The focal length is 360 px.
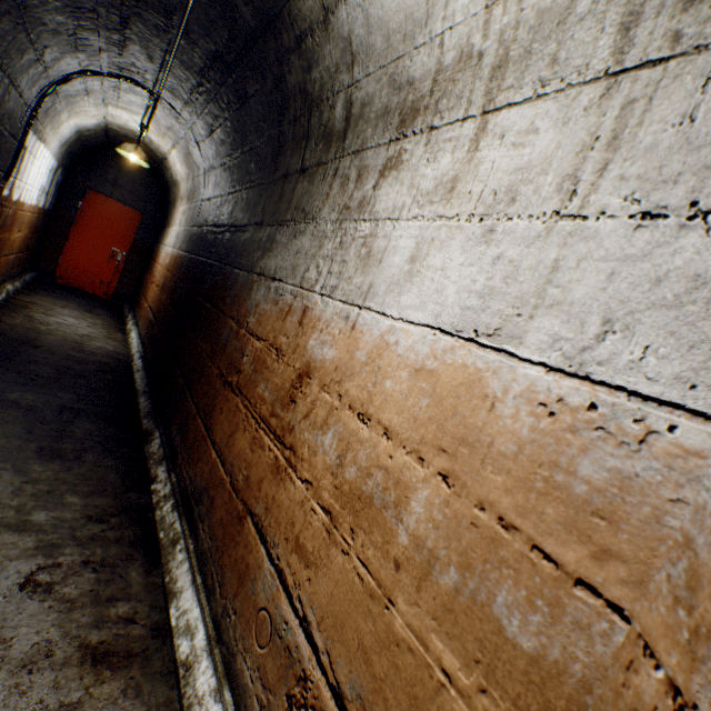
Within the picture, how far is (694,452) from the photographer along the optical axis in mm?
547

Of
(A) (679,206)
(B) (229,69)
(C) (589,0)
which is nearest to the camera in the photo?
(A) (679,206)

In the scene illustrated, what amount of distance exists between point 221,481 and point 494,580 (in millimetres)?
1453

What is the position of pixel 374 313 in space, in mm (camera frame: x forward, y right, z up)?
(1239, 68, 145)

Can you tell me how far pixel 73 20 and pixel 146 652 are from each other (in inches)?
164

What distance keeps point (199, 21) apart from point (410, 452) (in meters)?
3.23

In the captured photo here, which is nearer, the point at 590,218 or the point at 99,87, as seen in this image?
the point at 590,218

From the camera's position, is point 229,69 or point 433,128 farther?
point 229,69

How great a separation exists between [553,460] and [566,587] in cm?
21

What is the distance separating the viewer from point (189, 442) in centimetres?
232

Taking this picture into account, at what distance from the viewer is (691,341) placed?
587 millimetres

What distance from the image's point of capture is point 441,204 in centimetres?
114

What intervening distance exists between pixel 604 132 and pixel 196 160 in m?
5.02

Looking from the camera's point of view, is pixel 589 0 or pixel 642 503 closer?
pixel 642 503

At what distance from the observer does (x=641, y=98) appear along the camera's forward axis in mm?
749

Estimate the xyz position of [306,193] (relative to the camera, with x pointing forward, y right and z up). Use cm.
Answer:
(200, -28, 91)

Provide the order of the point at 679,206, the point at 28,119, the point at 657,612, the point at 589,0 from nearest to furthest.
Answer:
the point at 657,612 < the point at 679,206 < the point at 589,0 < the point at 28,119

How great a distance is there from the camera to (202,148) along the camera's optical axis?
165 inches

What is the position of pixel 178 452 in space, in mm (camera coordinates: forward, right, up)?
(2439, -1216, -667)

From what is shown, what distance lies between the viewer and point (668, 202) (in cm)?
67

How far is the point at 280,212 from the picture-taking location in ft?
7.38

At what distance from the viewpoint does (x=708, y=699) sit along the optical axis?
1.55 feet

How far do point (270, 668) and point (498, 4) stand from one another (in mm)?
2153
